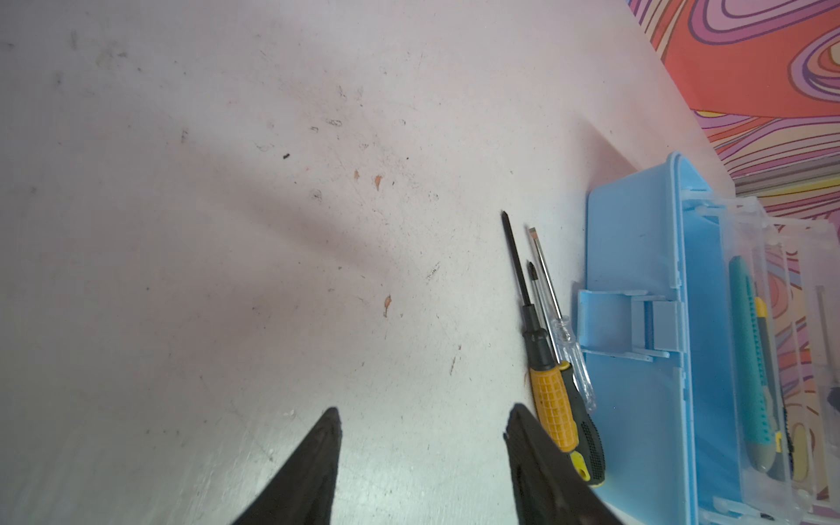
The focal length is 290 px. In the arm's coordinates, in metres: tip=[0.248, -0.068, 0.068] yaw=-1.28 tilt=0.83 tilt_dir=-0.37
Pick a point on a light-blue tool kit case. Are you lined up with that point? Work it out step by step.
Light-blue tool kit case: at (654, 348)
Where the gripper would land if lowered straight down: (350, 386)
Error right in the image ≈ 0.197 m
Error up in the image ≈ 0.008 m
Image right, in the arm's axes = (cos(yaw), sin(yaw)) = (cos(-1.28), sin(-1.28)) = (0.287, -0.958)
Image up, in the arm's axes = (-sin(yaw), cos(yaw)) = (0.958, 0.287)
Move = error right * image right + error up * image up = 0.197 * (0.287, -0.958) + 0.008 * (0.958, 0.287) = (0.064, -0.186) m
Goal = tip + move = (0.248, -0.068) + (0.064, -0.186) = (0.312, -0.254) m
Distance to move = sqrt(0.064^2 + (-0.186)^2) = 0.197 m
Lined up (within 0.02 m)? 0.197 >= 0.02, so no
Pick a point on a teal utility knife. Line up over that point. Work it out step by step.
Teal utility knife: at (757, 418)
Where the gripper would land if lowered straight down: (350, 386)
Error right in the image ≈ 0.301 m
Error up in the image ≈ -0.047 m
Image right, in the arm's axes = (cos(yaw), sin(yaw)) = (cos(-1.28), sin(-1.28)) = (0.287, -0.958)
Image up, in the arm's axes = (-sin(yaw), cos(yaw)) = (0.958, 0.287)
Move = error right * image right + error up * image up = 0.301 * (0.287, -0.958) + (-0.047) * (0.958, 0.287) = (0.041, -0.302) m
Goal = tip + move = (0.248, -0.068) + (0.041, -0.302) = (0.289, -0.370) m
Distance to move = sqrt(0.041^2 + (-0.302)^2) = 0.305 m
Already lined up (within 0.02 m)? 0.305 >= 0.02, so no
